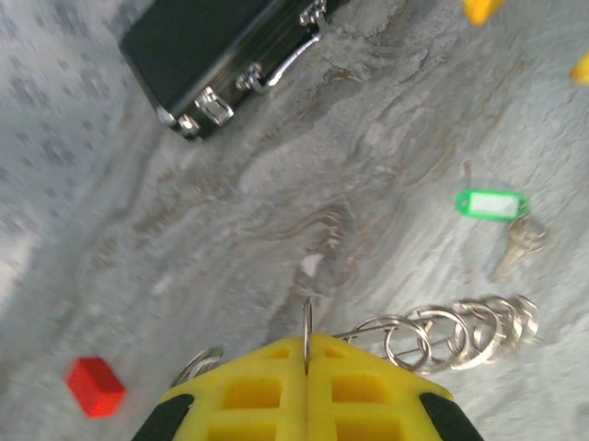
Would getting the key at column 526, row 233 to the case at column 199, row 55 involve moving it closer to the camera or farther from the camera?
Farther.
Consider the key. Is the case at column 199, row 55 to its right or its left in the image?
Left.
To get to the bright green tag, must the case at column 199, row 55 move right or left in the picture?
Right.
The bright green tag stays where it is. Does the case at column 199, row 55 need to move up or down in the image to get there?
Down.
